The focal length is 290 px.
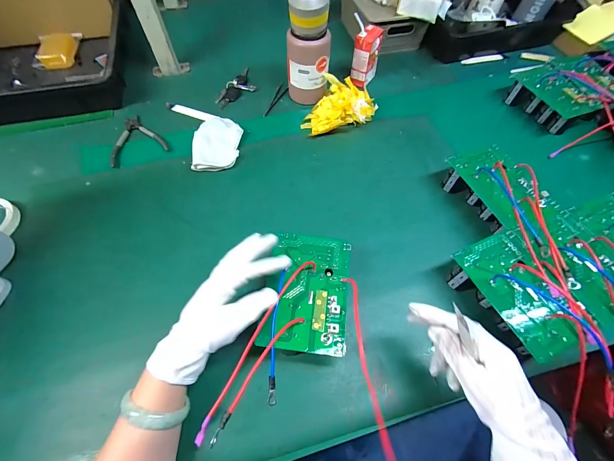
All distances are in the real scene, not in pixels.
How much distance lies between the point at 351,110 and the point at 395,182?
0.18 meters

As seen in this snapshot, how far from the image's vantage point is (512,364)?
10.64 inches

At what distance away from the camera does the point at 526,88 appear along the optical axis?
0.62 m

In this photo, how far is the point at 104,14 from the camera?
2.464 feet

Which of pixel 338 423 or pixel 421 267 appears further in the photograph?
pixel 421 267

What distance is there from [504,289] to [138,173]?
24.81 inches

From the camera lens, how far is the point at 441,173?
1.824 ft

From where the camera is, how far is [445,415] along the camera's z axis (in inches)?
15.64

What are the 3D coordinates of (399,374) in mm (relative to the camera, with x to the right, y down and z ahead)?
(127, 197, 395)

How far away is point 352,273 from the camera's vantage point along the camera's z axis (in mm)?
459

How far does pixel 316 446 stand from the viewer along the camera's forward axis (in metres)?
0.35

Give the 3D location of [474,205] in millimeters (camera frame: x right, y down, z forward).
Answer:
(298, -44, 512)

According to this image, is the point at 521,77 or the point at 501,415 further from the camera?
the point at 521,77

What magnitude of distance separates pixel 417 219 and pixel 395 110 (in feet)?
1.27

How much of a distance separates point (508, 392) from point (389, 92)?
0.69 metres

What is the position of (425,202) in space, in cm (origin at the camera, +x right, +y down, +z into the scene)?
(21.9, -5.2, 53.2)

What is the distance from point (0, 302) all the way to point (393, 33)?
931mm

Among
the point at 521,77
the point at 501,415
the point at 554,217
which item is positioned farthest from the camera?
the point at 521,77

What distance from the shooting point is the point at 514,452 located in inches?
9.79

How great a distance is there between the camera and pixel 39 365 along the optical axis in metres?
0.38

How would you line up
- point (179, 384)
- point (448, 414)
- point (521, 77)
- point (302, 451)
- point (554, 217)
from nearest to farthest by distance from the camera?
point (179, 384) → point (302, 451) → point (448, 414) → point (554, 217) → point (521, 77)

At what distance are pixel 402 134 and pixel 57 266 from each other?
2.124 ft

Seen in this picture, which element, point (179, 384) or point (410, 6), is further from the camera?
point (410, 6)
